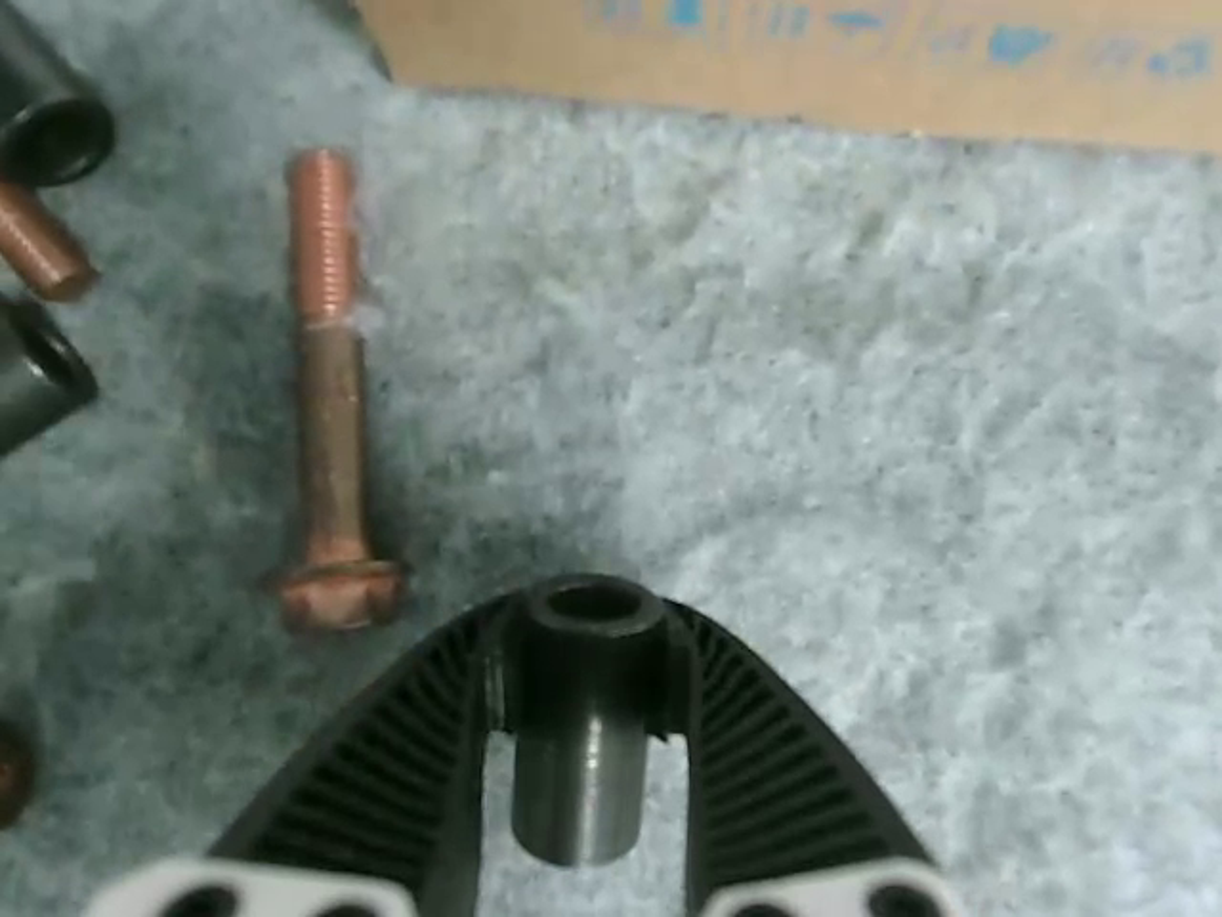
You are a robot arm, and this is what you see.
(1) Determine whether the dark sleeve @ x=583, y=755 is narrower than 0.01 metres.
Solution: no
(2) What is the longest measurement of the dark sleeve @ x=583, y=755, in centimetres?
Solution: 4 centimetres.
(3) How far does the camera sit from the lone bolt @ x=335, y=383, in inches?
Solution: The depth is 5 inches.
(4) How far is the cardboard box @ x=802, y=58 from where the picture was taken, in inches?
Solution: 5 inches or so.
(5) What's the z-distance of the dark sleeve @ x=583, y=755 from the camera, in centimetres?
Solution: It's about 10 centimetres away.
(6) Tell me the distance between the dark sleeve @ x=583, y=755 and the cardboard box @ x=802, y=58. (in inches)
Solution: My estimate is 4 inches.
